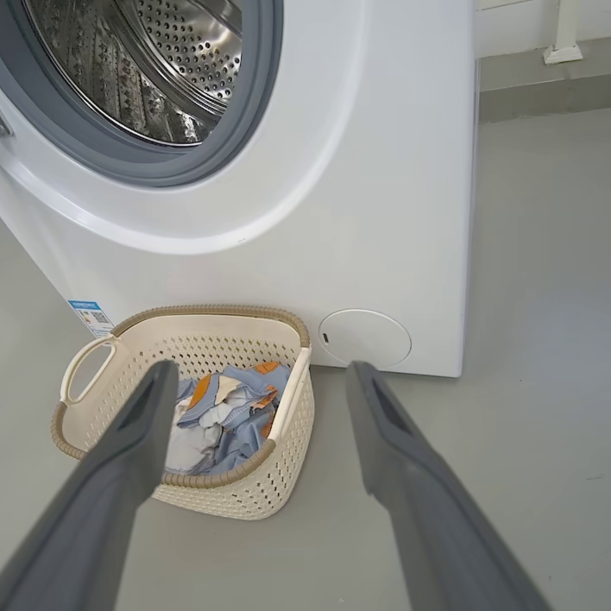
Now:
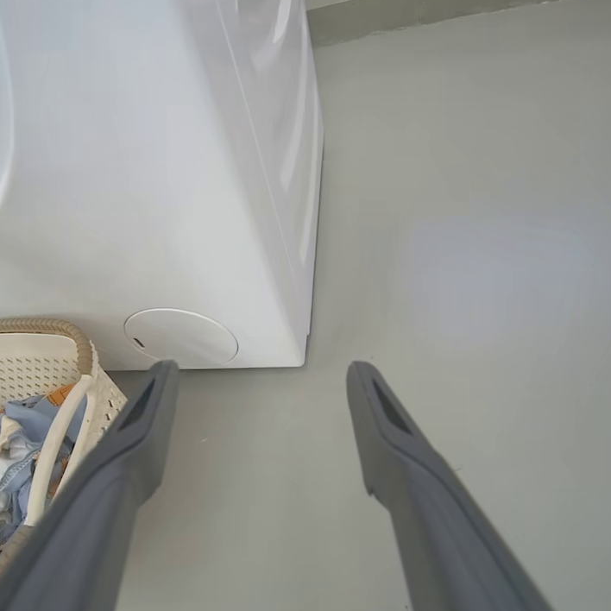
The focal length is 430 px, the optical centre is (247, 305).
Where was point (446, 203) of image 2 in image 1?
[591, 267]
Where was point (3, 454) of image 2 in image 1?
[225, 400]
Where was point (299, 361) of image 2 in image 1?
[458, 372]
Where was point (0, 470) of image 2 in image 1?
[224, 411]
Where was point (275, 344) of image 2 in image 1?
[446, 354]
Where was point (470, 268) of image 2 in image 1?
out of view
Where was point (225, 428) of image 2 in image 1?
hidden
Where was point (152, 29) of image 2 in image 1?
[451, 119]
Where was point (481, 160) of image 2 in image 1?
out of view
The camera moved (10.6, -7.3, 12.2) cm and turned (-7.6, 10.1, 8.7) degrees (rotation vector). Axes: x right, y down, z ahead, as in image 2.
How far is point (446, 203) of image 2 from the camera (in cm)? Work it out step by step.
In image 1: (591, 267)
Lens distortion: too large to triangulate
Depth ≈ 51.1 cm
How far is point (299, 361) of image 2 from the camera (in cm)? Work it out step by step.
In image 1: (458, 372)
Lens distortion: small
With the camera's turn undone = (458, 372) rotated by (7.6, -10.1, -8.7) degrees = (372, 287)
Shift in y = 287 − 361 = -74 px
Pixels from centre = 287 − 305 = -18 px
Depth = (focal length × move down − pixels from centre × move ahead) ÷ shift = (430 × (-7.3) − (-18) × 12.2) ÷ (-74) = (-3139 − (-219.6)) ÷ (-74) = -2919.4 ÷ (-74) = 39.5 cm
